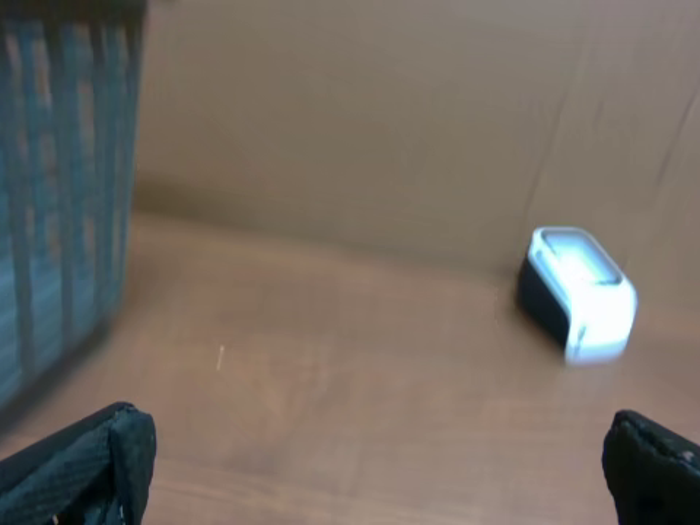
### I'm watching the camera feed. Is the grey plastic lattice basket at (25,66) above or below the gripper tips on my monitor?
above

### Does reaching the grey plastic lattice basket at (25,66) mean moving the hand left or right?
left

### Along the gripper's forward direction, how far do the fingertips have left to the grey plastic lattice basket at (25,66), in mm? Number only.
172

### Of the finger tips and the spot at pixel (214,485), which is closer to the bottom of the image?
the spot at pixel (214,485)

